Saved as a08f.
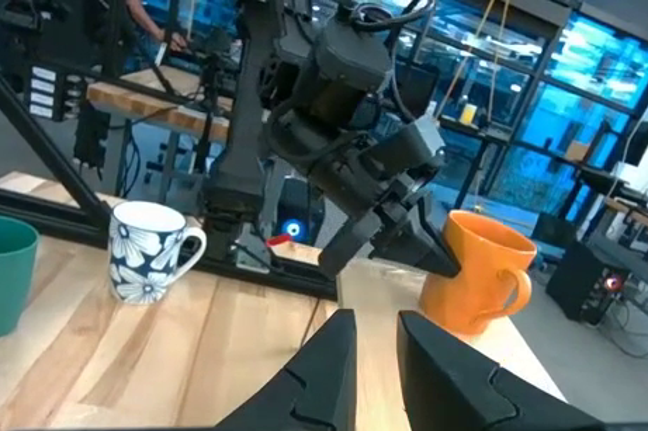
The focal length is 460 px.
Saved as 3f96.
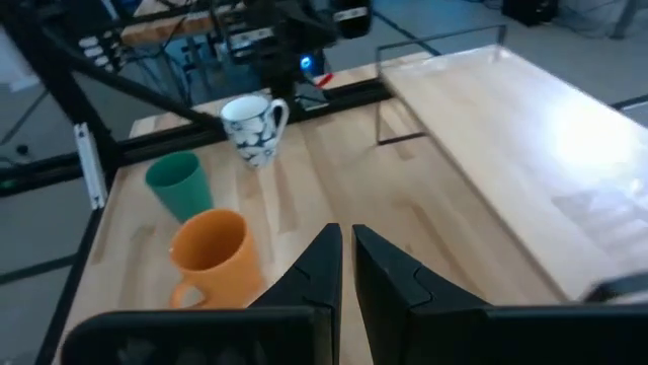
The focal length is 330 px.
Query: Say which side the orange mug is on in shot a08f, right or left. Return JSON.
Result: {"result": "right"}
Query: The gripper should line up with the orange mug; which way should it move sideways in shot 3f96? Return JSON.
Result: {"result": "left"}
